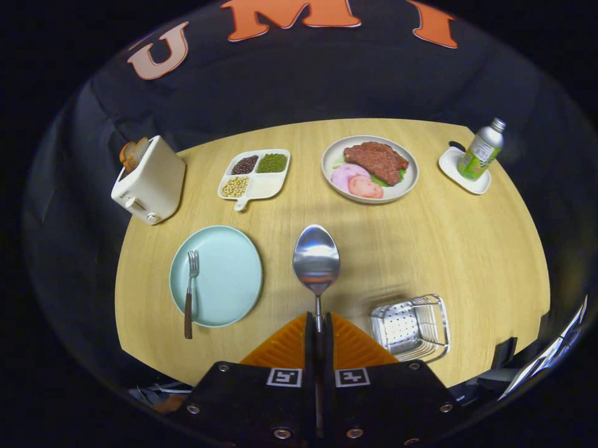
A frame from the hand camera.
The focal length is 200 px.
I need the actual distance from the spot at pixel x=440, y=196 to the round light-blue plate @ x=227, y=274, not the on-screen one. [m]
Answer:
0.451
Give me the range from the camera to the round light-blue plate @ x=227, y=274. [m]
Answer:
0.342
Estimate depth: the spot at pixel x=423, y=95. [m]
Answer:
0.435
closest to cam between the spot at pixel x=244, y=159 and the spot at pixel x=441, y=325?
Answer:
spot at pixel x=441, y=325
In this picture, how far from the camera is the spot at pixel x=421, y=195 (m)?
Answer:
0.352
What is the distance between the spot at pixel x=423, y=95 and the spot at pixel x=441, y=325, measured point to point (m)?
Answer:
0.724
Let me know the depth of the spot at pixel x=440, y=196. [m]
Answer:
0.341
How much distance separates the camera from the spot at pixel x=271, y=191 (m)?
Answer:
0.411
